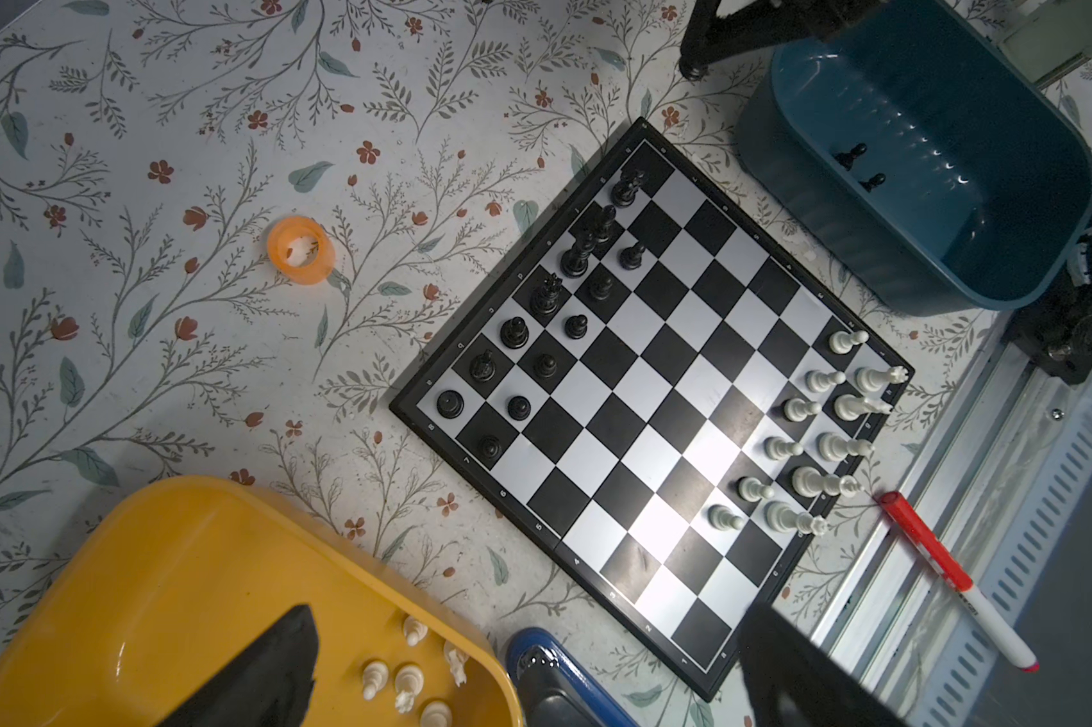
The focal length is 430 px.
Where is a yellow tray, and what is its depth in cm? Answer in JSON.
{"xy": [204, 556], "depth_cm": 27.4}
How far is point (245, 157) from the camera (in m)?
0.312
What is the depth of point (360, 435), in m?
0.298
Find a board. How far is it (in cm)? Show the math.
Position in the image: (636, 444)
Edges: (545, 550), (803, 268)
Apparent span = √((803 − 545)² + (550 − 268)²) = 382 px
Real span ≈ 27.9 cm
Distance = focal length × real span ÷ apparent span = 430 × 27.9 ÷ 382 = 31.4 cm
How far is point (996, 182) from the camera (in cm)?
36.3
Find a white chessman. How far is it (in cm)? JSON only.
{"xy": [871, 380], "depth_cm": 32.1}
